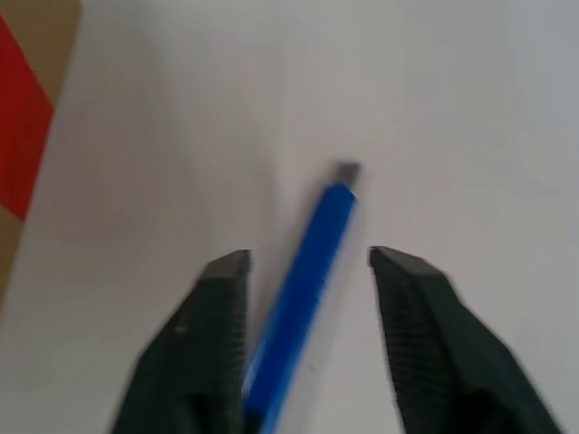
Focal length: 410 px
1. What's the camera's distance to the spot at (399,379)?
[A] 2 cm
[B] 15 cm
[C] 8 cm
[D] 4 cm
[C]
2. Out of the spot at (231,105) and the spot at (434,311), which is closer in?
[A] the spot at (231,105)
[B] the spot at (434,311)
[B]
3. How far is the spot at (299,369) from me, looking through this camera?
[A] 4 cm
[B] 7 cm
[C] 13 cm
[C]
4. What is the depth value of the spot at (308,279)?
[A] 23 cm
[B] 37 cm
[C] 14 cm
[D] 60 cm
[C]
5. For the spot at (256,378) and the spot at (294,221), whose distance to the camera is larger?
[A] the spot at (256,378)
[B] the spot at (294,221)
[B]
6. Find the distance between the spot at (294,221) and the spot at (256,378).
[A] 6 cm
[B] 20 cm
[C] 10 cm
[A]
